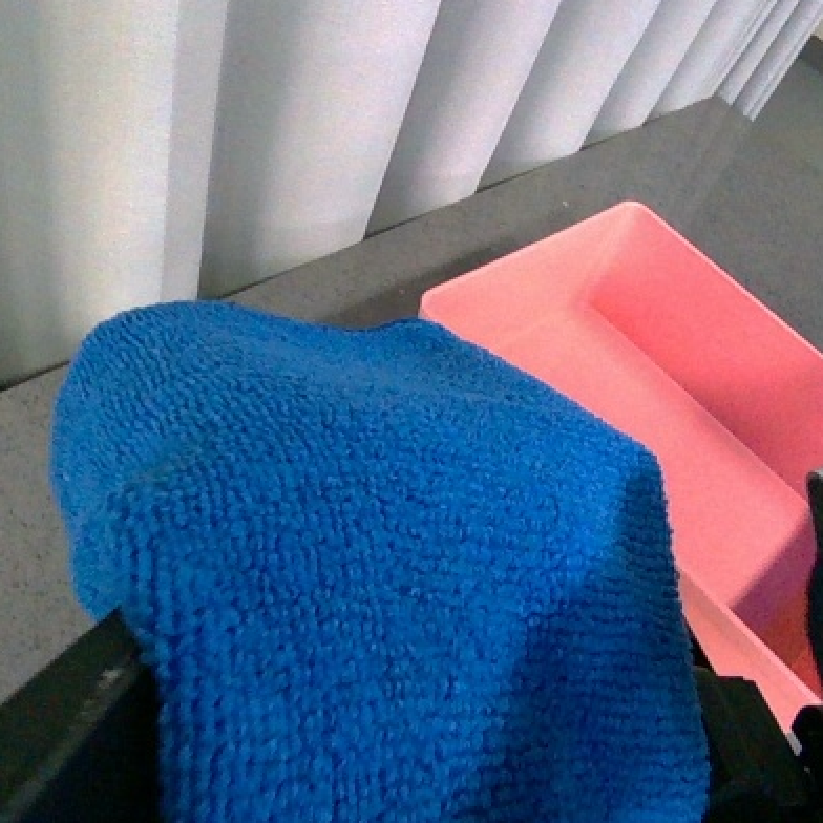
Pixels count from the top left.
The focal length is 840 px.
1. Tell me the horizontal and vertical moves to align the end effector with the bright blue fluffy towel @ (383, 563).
Adjust 0.014 metres left and 0.007 metres up.
